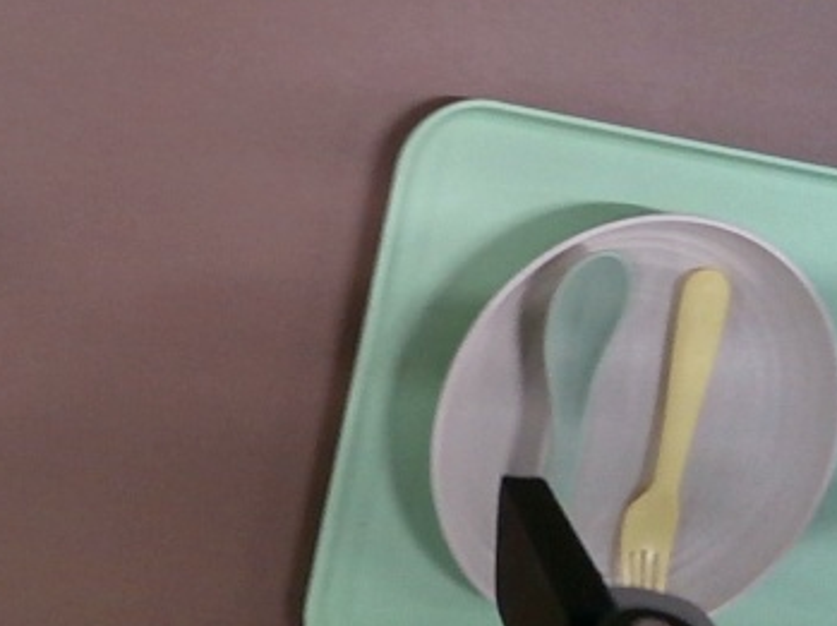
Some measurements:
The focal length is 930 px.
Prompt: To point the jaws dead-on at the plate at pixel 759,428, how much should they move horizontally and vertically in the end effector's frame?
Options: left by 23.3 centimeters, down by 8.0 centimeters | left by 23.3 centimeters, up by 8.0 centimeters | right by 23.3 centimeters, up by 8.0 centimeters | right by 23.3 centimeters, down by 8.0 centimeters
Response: right by 23.3 centimeters, down by 8.0 centimeters

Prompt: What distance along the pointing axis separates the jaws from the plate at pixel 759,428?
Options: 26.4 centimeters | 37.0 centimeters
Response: 26.4 centimeters

